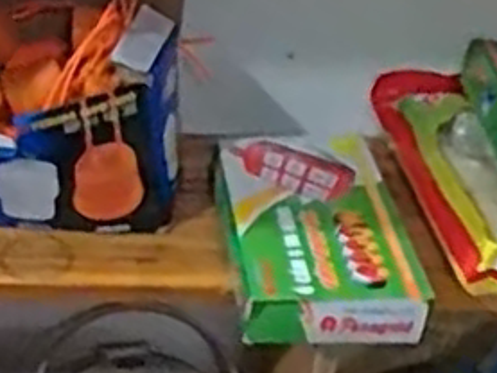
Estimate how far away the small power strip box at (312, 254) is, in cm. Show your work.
Endpoints: (227, 249), (415, 249)
Physical span ~ 13.5 cm
Apparent span = 415 - 227 = 188 px
Focal length ~ 1060 px
Depth = focal length * physical span / apparent span = 1060 * 13.5 / 188 = 76.1 cm
